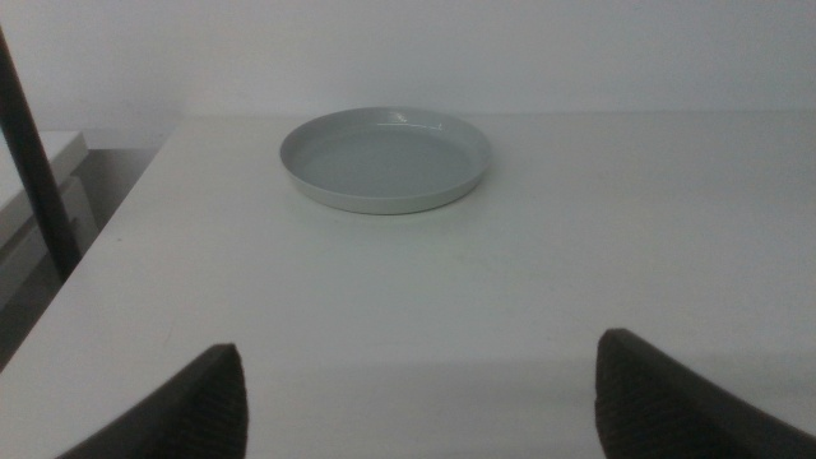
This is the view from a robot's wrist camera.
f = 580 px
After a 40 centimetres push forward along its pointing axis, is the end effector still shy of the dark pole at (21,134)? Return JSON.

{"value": false}

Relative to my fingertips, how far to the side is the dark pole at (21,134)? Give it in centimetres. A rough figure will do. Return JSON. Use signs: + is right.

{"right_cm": -25}

